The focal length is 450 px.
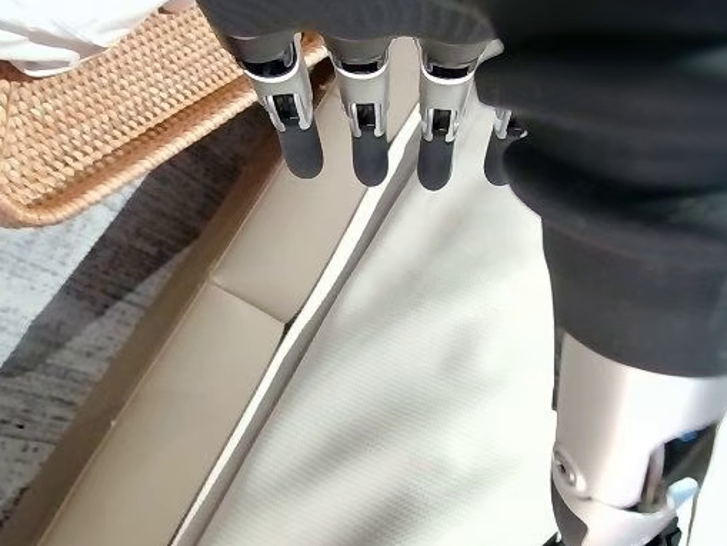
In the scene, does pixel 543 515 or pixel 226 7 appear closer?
pixel 226 7

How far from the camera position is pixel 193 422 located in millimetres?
354

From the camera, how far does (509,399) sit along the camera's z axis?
337 millimetres

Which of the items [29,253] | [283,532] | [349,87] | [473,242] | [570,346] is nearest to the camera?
[570,346]

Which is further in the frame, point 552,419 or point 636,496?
point 552,419

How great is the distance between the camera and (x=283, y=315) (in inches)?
15.66

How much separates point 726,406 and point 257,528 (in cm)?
33.0

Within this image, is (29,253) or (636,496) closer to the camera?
(636,496)

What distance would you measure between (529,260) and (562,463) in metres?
0.31

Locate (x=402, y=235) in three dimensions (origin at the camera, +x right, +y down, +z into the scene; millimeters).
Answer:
(37, -35, 409)

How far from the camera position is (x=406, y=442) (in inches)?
12.80

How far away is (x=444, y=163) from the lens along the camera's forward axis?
0.16m

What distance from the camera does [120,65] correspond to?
1.255 feet

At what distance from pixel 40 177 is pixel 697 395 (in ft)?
1.36

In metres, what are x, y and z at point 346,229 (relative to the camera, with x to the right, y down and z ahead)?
(-0.014, -0.042, 0.429)

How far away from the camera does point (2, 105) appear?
33.7cm

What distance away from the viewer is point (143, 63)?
1.289 ft

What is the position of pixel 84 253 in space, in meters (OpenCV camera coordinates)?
(-0.290, -0.020, 0.497)

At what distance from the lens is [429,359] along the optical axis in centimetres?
34.7

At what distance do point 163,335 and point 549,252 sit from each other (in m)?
0.35

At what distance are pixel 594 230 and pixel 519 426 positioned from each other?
1.049 feet

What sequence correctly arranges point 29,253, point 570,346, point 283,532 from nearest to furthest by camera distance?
point 570,346, point 283,532, point 29,253

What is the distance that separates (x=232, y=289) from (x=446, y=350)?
0.18 meters
